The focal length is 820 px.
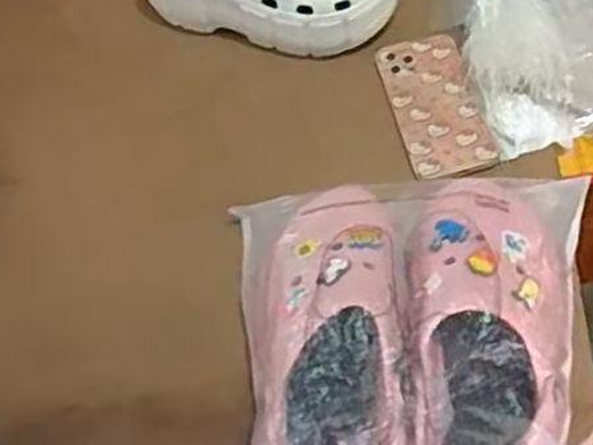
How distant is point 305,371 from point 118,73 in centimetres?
45.8

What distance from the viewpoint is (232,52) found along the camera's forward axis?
2.751 ft

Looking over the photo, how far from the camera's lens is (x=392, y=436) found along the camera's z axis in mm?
524

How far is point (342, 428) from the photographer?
1.701 ft

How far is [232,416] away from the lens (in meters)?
0.643

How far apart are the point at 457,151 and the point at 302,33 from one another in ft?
0.633

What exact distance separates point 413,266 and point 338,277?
54 millimetres

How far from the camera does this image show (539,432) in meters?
0.521

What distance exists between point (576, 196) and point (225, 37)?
385mm

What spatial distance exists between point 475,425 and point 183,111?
471mm

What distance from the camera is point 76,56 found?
88.5 cm

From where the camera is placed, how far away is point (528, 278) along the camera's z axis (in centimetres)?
57.4

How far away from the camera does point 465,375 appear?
54.2cm

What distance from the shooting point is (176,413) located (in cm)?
65.3

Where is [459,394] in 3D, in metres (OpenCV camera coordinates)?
(0.111, 0.115, 0.553)

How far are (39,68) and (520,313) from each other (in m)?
0.574

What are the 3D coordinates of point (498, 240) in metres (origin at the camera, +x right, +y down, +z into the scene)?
(0.149, 0.014, 0.592)

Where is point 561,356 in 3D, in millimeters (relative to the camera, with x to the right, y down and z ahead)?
(192, 98, 578)
